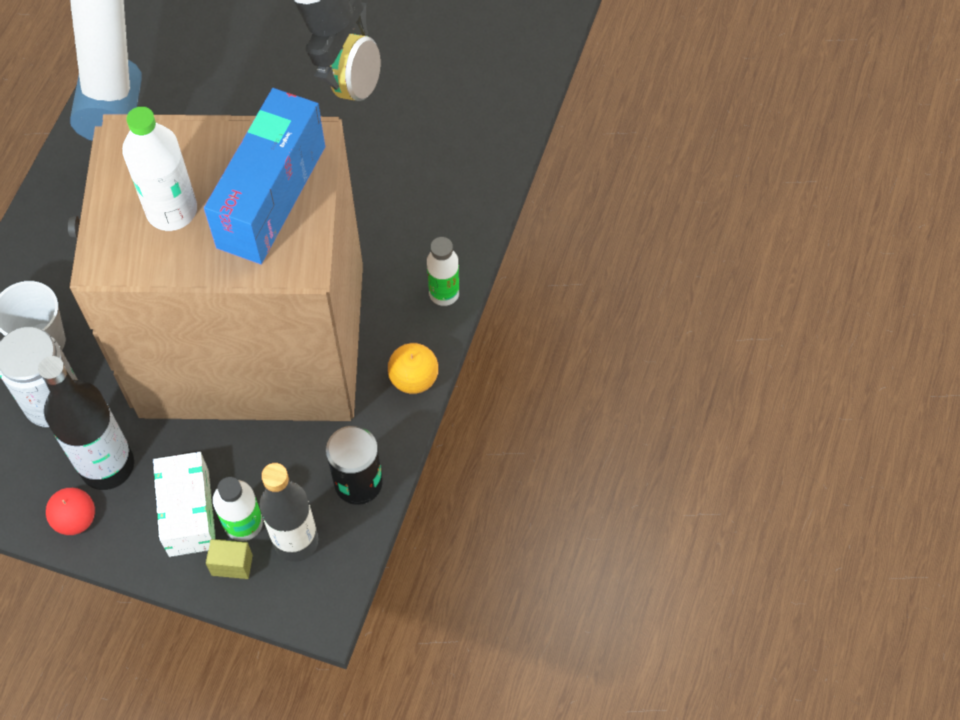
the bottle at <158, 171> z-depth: 1.74 metres
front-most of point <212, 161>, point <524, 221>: point <212, 161>
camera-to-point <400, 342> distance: 2.19 metres
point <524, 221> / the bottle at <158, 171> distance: 1.38 metres
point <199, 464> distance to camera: 2.04 metres
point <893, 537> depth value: 2.75 metres
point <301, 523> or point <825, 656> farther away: point <825, 656>
